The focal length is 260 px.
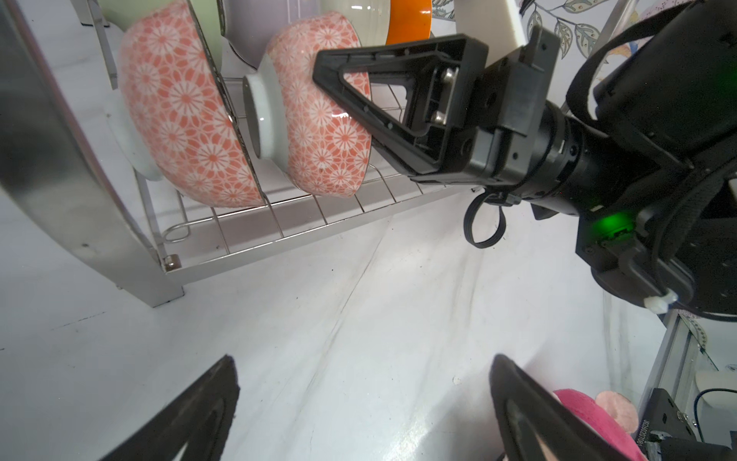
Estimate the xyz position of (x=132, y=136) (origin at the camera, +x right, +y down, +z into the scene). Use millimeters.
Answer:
(-119, -42, 132)

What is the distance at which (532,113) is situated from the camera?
119 millimetres

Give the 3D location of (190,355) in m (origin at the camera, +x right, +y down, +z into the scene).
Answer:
(-0.122, 0.086, 0.181)

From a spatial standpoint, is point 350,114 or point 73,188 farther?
point 350,114

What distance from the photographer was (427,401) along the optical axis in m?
0.23

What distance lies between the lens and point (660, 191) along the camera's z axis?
5.80 inches

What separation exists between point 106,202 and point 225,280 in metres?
0.13

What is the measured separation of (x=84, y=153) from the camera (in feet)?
0.25

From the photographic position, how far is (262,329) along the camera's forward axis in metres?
0.20

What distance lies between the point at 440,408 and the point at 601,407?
0.494ft

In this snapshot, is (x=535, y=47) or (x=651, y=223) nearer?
(x=535, y=47)

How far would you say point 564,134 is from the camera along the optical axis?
0.15 meters

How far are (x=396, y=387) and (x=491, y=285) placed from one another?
0.17m

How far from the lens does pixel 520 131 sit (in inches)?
4.66

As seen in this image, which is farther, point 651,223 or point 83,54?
point 83,54

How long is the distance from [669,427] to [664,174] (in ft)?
1.35

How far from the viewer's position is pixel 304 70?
143mm
